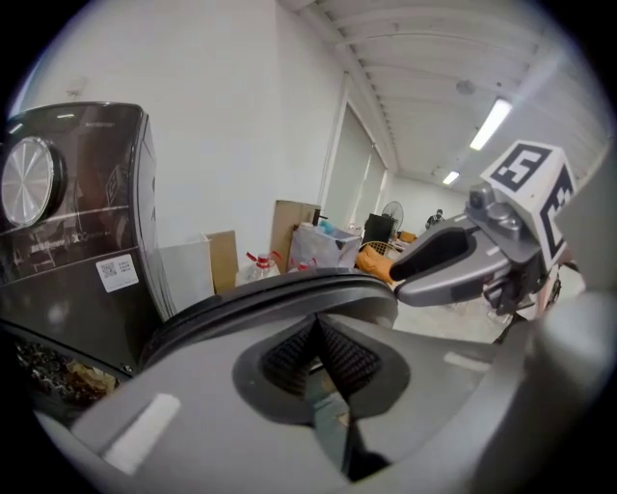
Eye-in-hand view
Of the pair the spot at pixel (x=434, y=288) and the spot at pixel (x=434, y=309), the one farther out is the spot at pixel (x=434, y=309).
The spot at pixel (x=415, y=296) lies at roughly 0.10 metres from the camera.
The distance between the lens and the spot at pixel (x=396, y=170) is 4.27 metres.
The distance from the camera to the spot at pixel (x=399, y=215) is 2.49 metres.
